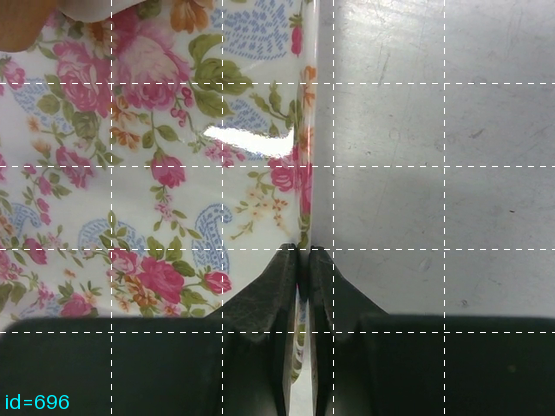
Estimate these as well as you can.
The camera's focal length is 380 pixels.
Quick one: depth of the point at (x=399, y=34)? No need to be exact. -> 0.11 m
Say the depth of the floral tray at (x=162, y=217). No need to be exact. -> 0.18 m
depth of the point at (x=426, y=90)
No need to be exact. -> 0.12 m
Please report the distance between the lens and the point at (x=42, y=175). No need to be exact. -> 0.20 m
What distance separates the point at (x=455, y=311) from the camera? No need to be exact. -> 0.14 m
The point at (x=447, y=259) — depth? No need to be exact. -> 0.13 m
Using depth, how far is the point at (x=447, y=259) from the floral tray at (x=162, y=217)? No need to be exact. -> 0.12 m
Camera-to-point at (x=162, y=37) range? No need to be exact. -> 0.14 m
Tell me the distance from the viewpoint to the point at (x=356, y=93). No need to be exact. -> 0.12 m
